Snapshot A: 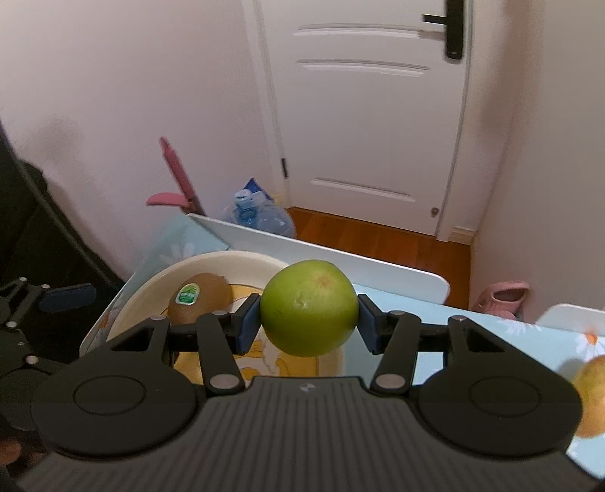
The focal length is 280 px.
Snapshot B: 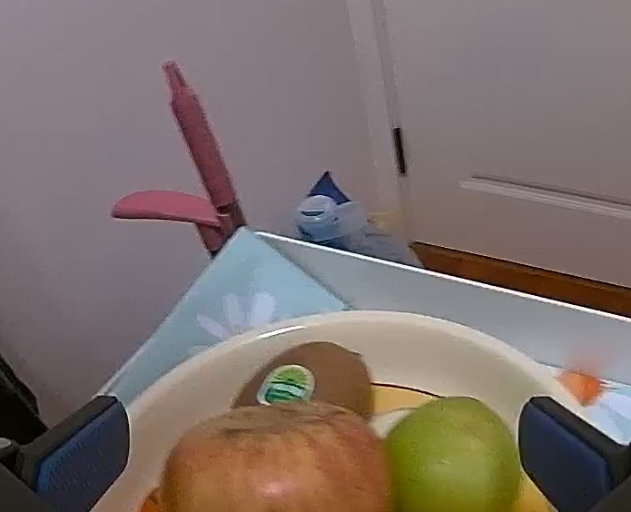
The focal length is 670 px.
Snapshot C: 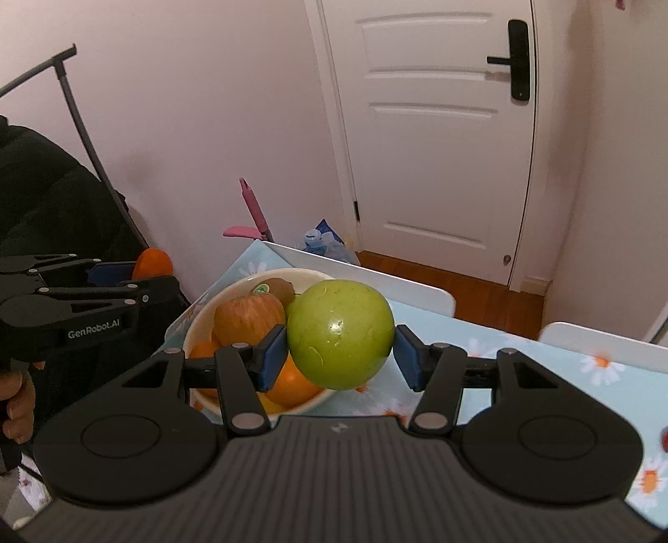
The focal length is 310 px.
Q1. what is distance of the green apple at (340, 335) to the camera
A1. Estimated at 11.7 centimetres.

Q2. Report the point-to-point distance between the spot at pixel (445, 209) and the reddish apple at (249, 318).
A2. Approximately 113.3 centimetres.

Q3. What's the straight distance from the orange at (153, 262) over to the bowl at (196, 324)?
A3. My estimate is 15.8 centimetres.

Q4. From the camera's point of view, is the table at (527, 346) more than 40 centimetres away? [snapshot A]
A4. Nope.

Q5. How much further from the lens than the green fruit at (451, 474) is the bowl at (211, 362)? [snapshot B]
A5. Looks like 8.1 centimetres.

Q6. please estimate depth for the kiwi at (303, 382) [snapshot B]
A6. Maybe 25.6 centimetres.

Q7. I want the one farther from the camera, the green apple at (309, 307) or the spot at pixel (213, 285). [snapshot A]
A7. That's the spot at pixel (213, 285).

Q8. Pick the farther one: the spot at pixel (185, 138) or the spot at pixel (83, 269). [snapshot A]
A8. My answer is the spot at pixel (185, 138).

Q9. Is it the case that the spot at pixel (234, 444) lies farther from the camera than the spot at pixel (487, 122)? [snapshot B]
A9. Nope.

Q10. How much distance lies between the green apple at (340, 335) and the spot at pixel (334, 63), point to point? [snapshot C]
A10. Roughly 124.7 centimetres.

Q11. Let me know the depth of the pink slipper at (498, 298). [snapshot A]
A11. The camera is 53.5 centimetres from the pink slipper at (498, 298).

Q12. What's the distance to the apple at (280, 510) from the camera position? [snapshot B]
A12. Somewhere near 17.4 centimetres.

